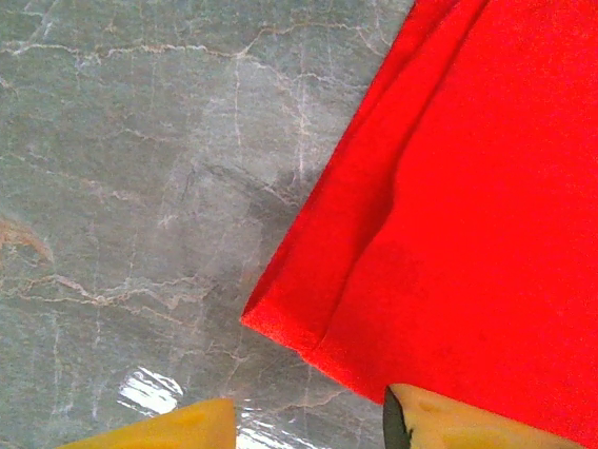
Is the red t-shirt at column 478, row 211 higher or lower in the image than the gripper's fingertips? The red t-shirt at column 478, row 211 is higher in the image.
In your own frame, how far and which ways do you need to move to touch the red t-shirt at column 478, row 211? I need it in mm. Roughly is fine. You'd move 50 millimetres to the right, 30 millimetres up and 47 millimetres forward.
